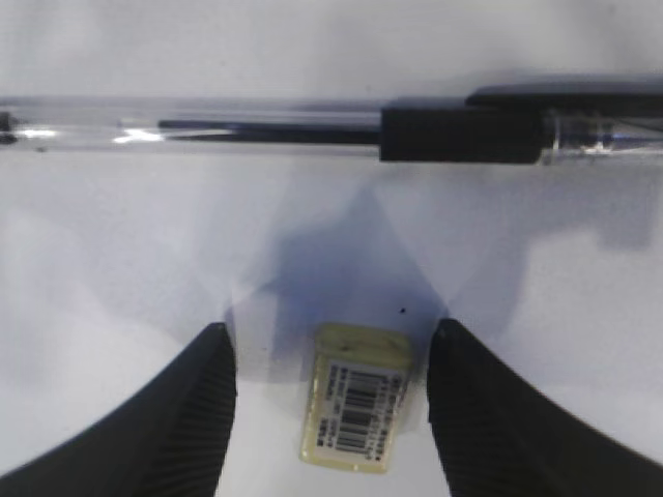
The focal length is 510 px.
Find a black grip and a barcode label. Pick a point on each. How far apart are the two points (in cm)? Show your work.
Black grip: pixel (418, 135), depth: about 9.5 cm
Barcode label: pixel (363, 393), depth: about 11.3 cm
Offset in the image plane: about 5.5 cm
Depth offset = 11.3 - 9.5 = 1.8 cm
Total distance = sqrt(offset in the image plane^2 + depth offset^2) = sqrt(5.5^2 + 1.8^2) = 5.8 cm
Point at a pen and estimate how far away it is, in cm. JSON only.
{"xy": [508, 124], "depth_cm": 9.5}
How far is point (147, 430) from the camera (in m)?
0.075
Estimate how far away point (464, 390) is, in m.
0.093
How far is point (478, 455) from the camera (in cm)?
8.7
